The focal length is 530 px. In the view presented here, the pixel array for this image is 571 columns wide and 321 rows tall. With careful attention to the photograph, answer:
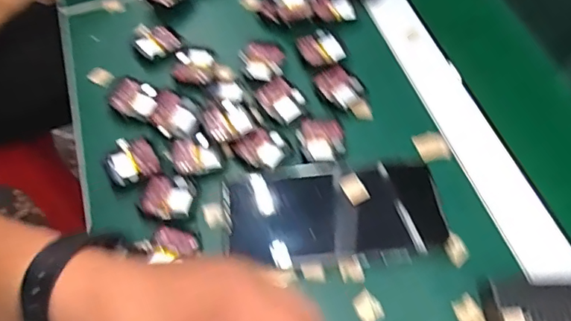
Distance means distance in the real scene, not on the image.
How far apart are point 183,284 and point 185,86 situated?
0.242 m

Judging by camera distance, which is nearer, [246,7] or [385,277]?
[385,277]

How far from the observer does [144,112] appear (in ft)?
1.513

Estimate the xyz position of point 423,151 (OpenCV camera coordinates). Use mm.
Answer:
(113, -8, 437)

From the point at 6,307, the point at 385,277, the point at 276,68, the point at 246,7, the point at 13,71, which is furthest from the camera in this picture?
the point at 13,71

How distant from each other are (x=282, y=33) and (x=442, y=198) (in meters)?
0.224

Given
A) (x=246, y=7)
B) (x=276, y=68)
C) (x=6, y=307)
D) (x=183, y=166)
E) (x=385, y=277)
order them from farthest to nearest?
1. (x=246, y=7)
2. (x=276, y=68)
3. (x=183, y=166)
4. (x=385, y=277)
5. (x=6, y=307)

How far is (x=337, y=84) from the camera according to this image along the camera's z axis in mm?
472

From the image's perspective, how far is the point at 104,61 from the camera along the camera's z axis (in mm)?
496

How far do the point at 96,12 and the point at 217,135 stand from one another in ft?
0.756

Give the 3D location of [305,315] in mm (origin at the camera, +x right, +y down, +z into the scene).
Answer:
(10, 82, 281)

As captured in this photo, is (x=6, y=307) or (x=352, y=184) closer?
(x=6, y=307)

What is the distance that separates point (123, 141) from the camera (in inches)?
16.98

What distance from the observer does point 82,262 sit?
286 mm

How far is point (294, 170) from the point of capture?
1.388 feet

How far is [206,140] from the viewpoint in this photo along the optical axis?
437 mm

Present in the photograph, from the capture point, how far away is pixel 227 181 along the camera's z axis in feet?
1.381

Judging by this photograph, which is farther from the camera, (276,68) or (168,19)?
(168,19)

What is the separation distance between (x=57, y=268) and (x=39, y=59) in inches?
15.93

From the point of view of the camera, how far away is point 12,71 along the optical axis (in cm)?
60.6

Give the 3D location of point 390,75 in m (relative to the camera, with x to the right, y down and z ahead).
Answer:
(0.094, -0.076, 0.474)

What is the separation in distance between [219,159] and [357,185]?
0.377 feet

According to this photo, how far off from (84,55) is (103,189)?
15.3cm
